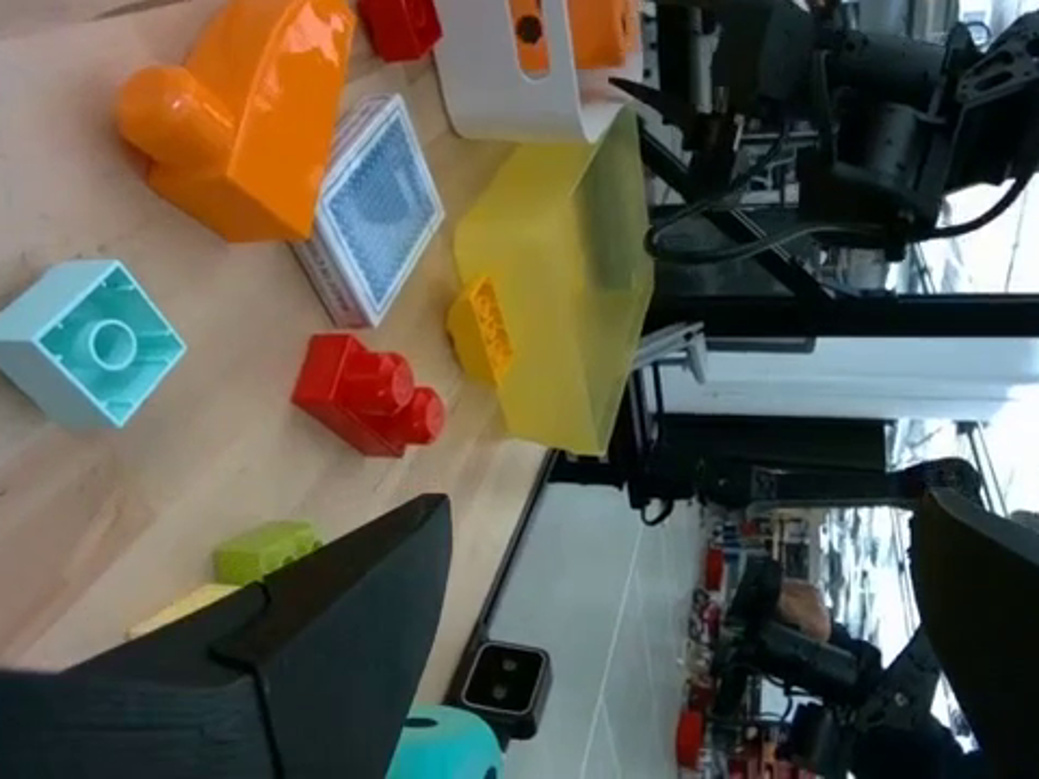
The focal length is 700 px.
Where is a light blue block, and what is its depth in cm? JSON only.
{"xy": [81, 342], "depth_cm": 17.4}
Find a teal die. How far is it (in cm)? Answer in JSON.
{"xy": [446, 747], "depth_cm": 25.8}
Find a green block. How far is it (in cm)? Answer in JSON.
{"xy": [273, 544], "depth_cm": 24.7}
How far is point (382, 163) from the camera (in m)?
0.308
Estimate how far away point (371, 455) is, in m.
0.330
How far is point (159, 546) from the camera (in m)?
0.222
